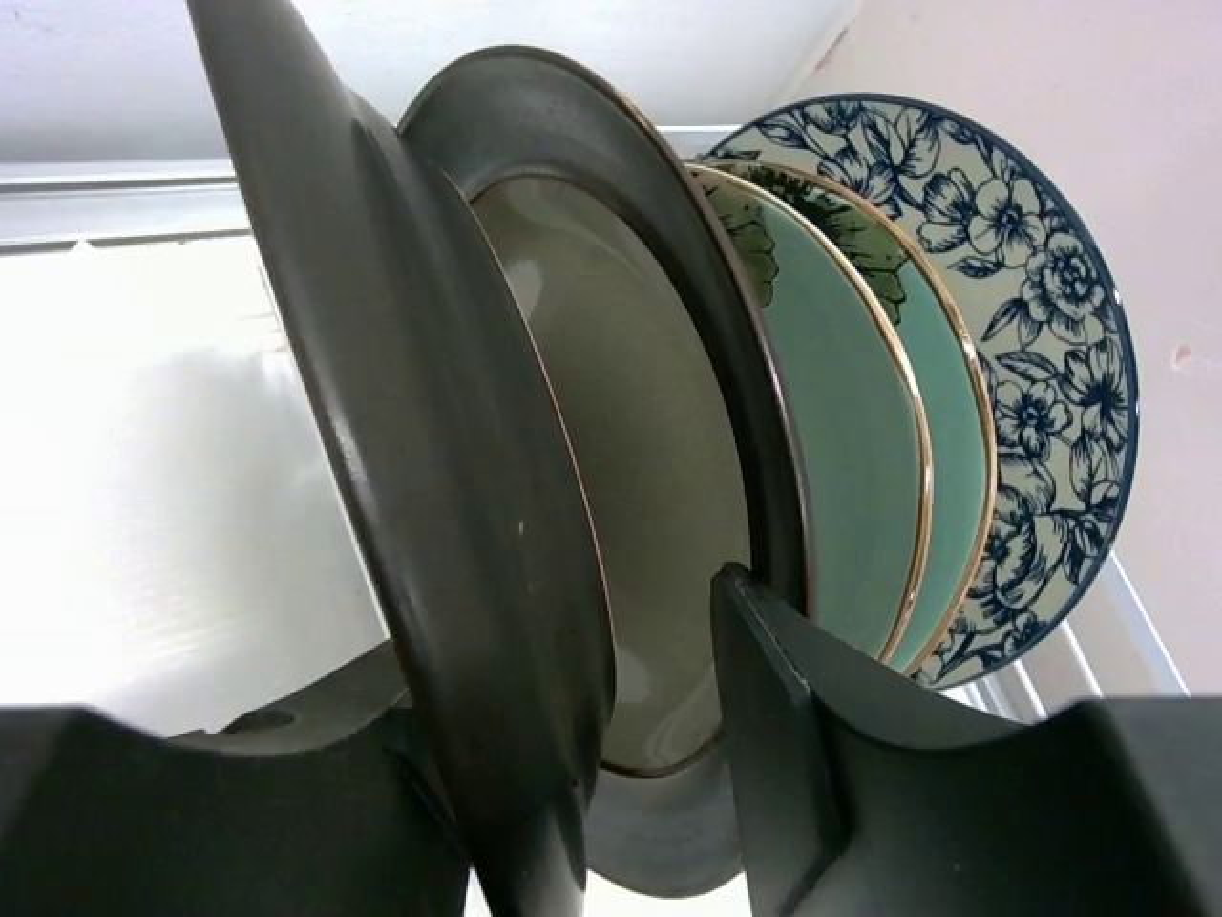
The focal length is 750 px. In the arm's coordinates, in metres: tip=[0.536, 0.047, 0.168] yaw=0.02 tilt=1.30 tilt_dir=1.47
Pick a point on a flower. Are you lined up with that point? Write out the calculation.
Flower: at (1062, 291)
Where the gripper would land if it went straight down: (435, 694)
Gap right in the image ~ 0.131 m
Gap up in the image ~ 0.091 m
Image right, in the arm's axes = (cos(yaw), sin(yaw)) = (cos(0.02), sin(0.02)) = (1.000, 0.020)
Image up, in the arm's axes = (-sin(yaw), cos(yaw)) = (-0.020, 1.000)
Move = gap right * image right + gap up * image up = 0.131 * (1.000, 0.020) + 0.091 * (-0.020, 1.000) = (0.129, 0.094) m
Target = tip + move = (0.536, 0.047) + (0.129, 0.094) = (0.665, 0.141) m
Length of the move = sqrt(0.129**2 + 0.094**2) = 0.160 m
Lined up (within 0.02 m)? 0.160 >= 0.02, so no
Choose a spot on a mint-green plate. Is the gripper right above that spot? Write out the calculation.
Mint-green plate: at (854, 400)
Where the gripper would land if it went straight down: (435, 694)
Gap right in the image ~ 0.071 m
Gap up in the image ~ 0.057 m
Image right, in the arm's axes = (cos(yaw), sin(yaw)) = (cos(0.02), sin(0.02)) = (1.000, 0.020)
Image up, in the arm's axes = (-sin(yaw), cos(yaw)) = (-0.020, 1.000)
Move = gap right * image right + gap up * image up = 0.071 * (1.000, 0.020) + 0.057 * (-0.020, 1.000) = (0.070, 0.058) m
Target = tip + move = (0.536, 0.047) + (0.070, 0.058) = (0.606, 0.105) m
Length of the move = sqrt(0.070**2 + 0.058**2) = 0.091 m
Lined up (within 0.02 m)? 0.091 >= 0.02, so no
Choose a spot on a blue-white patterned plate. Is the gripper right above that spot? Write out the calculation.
Blue-white patterned plate: at (1003, 237)
Where the gripper would land if it went straight down: (435, 694)
Gap right in the image ~ 0.121 m
Gap up in the image ~ 0.114 m
Image right, in the arm's axes = (cos(yaw), sin(yaw)) = (cos(0.02), sin(0.02)) = (1.000, 0.020)
Image up, in the arm's axes = (-sin(yaw), cos(yaw)) = (-0.020, 1.000)
Move = gap right * image right + gap up * image up = 0.121 * (1.000, 0.020) + 0.114 * (-0.020, 1.000) = (0.119, 0.116) m
Target = tip + move = (0.536, 0.047) + (0.119, 0.116) = (0.655, 0.163) m
Length of the move = sqrt(0.119**2 + 0.116**2) = 0.166 m
Lined up (within 0.02 m)? 0.166 >= 0.02, so no
